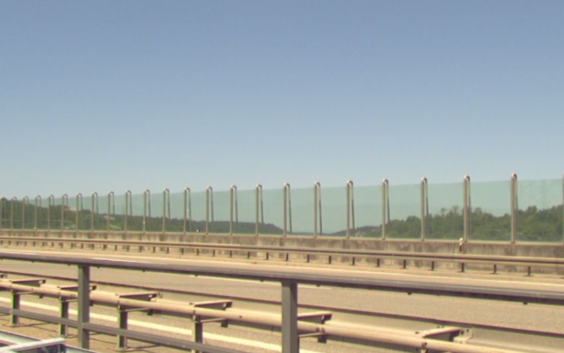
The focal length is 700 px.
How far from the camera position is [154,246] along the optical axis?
38968 millimetres

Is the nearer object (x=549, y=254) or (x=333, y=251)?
(x=549, y=254)

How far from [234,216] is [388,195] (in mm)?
9935

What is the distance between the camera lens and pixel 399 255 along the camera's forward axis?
26.9 metres

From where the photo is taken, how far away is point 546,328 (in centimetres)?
1081

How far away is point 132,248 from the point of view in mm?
40480

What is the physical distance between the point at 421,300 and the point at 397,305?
4.18 ft

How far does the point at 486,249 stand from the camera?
83.7ft

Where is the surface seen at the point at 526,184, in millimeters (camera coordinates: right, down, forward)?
(8883, 273, 24715)

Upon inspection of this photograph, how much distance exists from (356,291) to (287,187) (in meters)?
15.7

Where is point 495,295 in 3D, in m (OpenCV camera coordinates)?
(5.55, 2.98, 17.65)

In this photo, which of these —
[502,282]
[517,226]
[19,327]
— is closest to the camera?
[19,327]

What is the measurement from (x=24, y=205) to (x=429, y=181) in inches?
1413

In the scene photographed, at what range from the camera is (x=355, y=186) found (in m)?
30.7

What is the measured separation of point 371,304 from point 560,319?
13.3 feet

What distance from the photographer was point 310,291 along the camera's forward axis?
17.9m

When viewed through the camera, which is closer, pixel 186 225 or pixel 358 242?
pixel 358 242

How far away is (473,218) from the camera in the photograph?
26196mm

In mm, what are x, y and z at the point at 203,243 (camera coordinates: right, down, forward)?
(-4115, 3479, 37703)

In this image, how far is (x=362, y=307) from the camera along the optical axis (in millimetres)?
13874

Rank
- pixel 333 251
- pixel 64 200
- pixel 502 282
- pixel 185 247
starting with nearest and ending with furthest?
pixel 502 282 → pixel 333 251 → pixel 185 247 → pixel 64 200

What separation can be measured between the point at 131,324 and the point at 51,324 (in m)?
1.24
